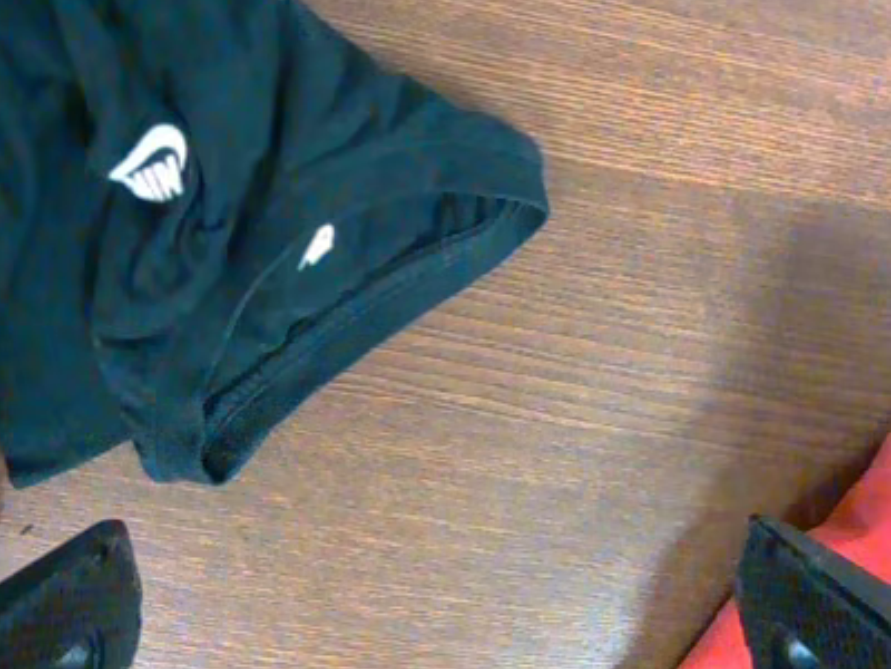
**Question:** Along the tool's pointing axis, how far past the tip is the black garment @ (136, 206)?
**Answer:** 17.8 centimetres

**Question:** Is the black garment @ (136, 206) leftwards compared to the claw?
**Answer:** yes

